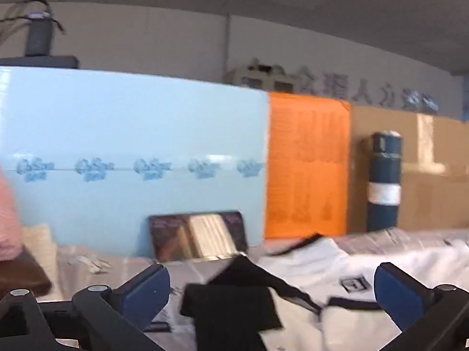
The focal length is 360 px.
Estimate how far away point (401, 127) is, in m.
0.777
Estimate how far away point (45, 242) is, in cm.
36.6
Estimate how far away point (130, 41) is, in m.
3.666
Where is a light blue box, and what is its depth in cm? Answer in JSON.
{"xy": [119, 149], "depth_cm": 47.4}
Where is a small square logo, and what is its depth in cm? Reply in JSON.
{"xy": [354, 285], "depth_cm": 40.1}
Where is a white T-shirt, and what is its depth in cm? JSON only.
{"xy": [448, 268], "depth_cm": 45.4}
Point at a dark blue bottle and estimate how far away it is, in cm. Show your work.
Pixel: (385, 182)
Endpoints: (368, 180), (400, 182)
Size in the image = √((400 − 368)² + (182 − 180)²) = 32 px
Real size ≈ 6.5 cm
Distance = focal length × real size / size in the image = 360 × 6.5 / 32 = 73.1 cm
